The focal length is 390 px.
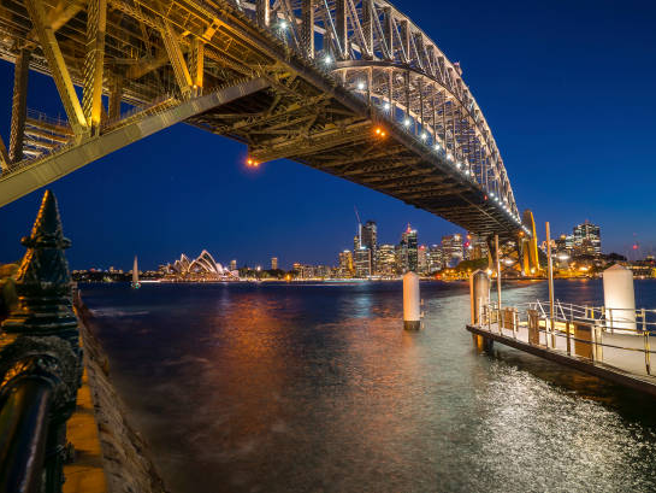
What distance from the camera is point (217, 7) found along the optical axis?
1547cm

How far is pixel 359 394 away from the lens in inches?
466

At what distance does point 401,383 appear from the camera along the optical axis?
12.8 m

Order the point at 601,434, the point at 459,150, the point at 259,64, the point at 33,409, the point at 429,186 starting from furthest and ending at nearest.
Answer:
the point at 459,150 > the point at 429,186 > the point at 259,64 > the point at 601,434 > the point at 33,409

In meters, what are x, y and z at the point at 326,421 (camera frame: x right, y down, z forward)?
(-0.02, 4.34, 9.75)

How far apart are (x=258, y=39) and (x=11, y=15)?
369 inches

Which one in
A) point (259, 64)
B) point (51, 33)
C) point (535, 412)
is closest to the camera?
point (535, 412)

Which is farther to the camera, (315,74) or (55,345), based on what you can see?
(315,74)

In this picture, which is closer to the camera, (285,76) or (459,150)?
(285,76)

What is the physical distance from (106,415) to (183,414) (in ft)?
14.5

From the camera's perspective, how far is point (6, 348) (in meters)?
1.63

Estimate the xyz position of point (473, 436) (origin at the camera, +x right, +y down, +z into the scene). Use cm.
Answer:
(315, 410, 838)

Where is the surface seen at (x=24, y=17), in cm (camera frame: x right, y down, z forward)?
(-1161, -877, 1532)

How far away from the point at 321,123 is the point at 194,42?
13475mm

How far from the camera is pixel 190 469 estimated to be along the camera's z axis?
752cm

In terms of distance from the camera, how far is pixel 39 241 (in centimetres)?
207

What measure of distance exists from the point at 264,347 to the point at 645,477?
1748 cm

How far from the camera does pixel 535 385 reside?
12.0 metres

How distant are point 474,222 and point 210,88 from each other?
56763mm

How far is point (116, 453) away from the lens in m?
5.28

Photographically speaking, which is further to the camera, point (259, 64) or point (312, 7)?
point (312, 7)

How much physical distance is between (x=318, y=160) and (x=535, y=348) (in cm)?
2758

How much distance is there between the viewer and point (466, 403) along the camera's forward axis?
10.6 meters
